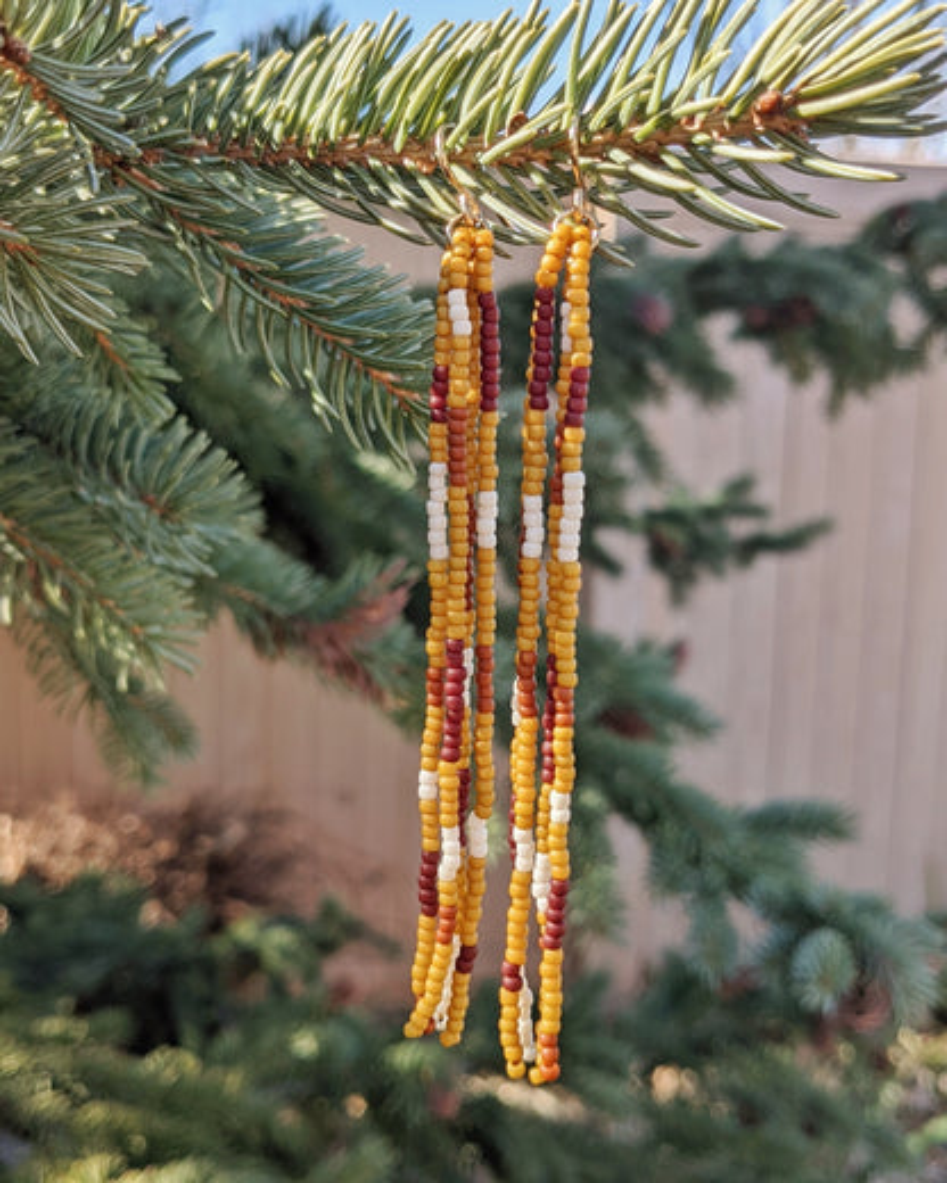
- What is the Euclidean distance between the long fringe earring at 561,640 and the gold ear wire at 579,187?
- 7.0 centimeters
- Okay, and how long is the gold ear wire at 579,187?
- 1.7 centimeters
- How long is the long fringe earring at 561,640, as best you can tell?
- 14.4 centimeters
